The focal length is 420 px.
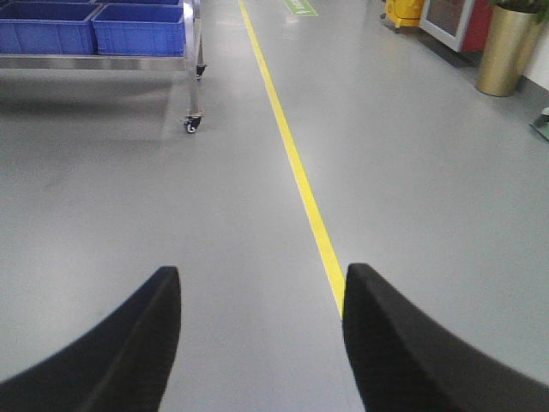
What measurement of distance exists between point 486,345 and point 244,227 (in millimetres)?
890

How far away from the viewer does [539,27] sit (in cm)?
255.9

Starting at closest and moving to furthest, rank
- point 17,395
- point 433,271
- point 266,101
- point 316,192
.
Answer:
point 17,395 → point 433,271 → point 316,192 → point 266,101

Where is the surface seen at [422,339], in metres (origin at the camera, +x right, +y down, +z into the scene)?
(0.030, 0.029, 0.082)

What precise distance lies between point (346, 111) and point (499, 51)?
1070mm

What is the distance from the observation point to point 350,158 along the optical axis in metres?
2.11

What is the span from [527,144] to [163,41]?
1986 mm

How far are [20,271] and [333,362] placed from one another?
105.5 cm

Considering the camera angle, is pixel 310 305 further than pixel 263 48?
No

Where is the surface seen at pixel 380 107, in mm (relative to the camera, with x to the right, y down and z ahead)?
(709, -489, 2606)

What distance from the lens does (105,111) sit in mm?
2410

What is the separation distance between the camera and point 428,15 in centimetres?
358.0

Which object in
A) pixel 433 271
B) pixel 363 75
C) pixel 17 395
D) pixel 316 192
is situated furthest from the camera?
pixel 363 75

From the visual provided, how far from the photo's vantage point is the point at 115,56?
2029 mm

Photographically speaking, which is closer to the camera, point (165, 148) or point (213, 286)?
point (213, 286)

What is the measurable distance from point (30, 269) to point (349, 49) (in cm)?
291.1

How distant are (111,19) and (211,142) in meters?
0.82

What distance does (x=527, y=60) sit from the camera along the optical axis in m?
2.70

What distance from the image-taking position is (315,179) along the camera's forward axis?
6.373 ft

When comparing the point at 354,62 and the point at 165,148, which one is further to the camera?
the point at 354,62

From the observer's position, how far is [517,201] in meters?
1.88

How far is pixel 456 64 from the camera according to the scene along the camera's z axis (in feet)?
10.83

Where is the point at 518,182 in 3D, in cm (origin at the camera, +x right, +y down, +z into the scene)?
(118.8, -2.3, 200.1)
